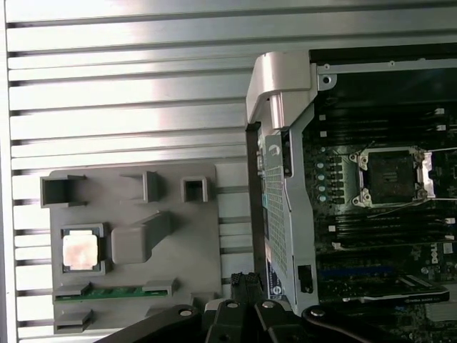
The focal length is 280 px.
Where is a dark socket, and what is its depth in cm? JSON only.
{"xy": [393, 178], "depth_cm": 35.5}
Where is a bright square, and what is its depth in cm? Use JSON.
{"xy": [80, 249], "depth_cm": 35.0}
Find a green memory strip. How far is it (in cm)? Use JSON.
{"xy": [114, 294], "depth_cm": 34.5}
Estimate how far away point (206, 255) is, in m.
0.368
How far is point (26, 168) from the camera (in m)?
0.376
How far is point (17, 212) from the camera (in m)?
0.373
